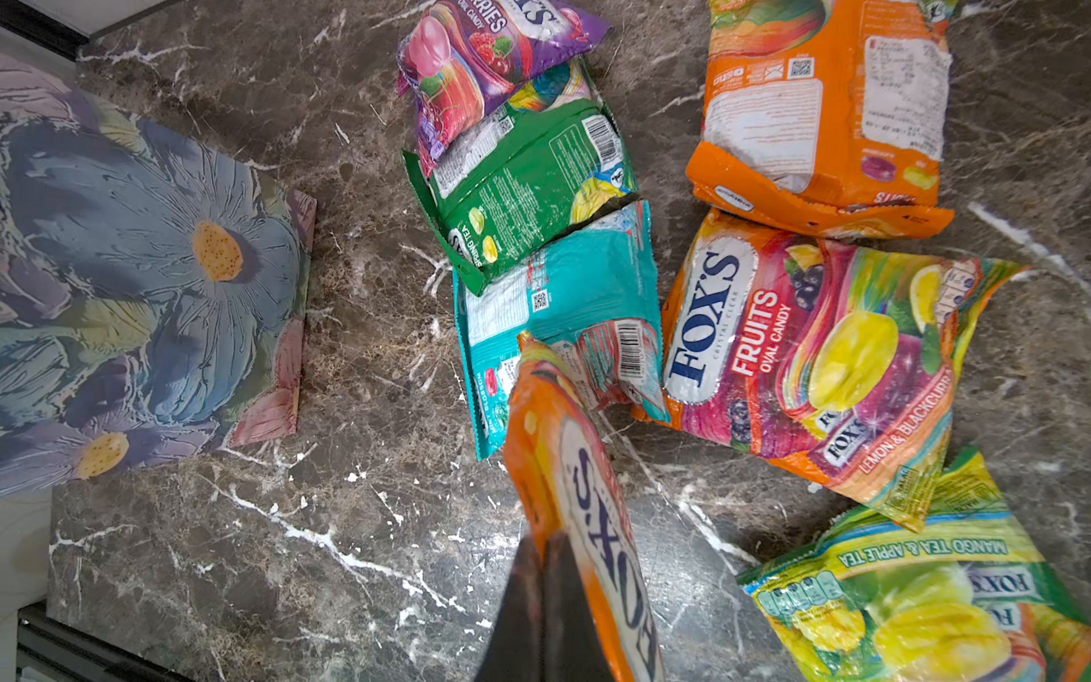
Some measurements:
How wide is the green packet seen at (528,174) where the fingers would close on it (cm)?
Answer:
I'd estimate 9.8 cm.
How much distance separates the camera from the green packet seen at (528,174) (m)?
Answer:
That's 0.254 m.
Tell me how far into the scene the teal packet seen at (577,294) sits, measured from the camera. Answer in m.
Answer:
Its depth is about 0.236 m.
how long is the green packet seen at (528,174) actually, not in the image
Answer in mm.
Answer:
My estimate is 147 mm.
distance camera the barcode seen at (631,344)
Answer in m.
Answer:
The barcode seen at (631,344) sits about 0.219 m away.
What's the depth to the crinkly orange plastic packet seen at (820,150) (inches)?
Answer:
About 7.6 in from the camera.
